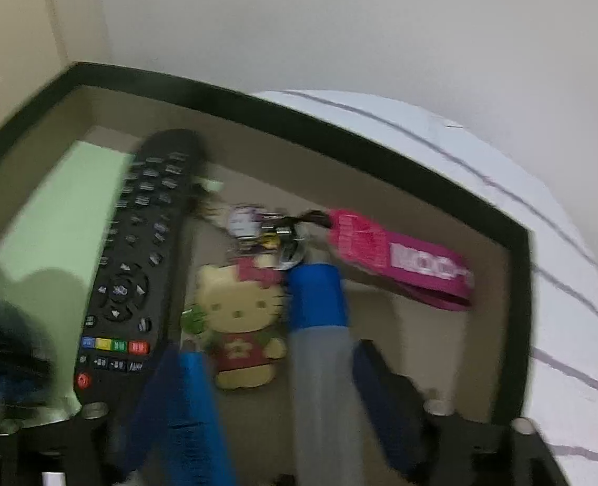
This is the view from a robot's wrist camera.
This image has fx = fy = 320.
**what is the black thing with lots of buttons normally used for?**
it's used to control a tv or similar device from a distance.

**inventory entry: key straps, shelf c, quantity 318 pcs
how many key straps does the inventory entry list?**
318 pcs

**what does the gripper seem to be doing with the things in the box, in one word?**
grasping

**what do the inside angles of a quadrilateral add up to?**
they add up to 360 degrees.

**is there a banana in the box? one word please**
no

**What's the length of the vector from pixel [393, 128] to the spot near [325, 409]? Roughly is fine.**
21 centimeters

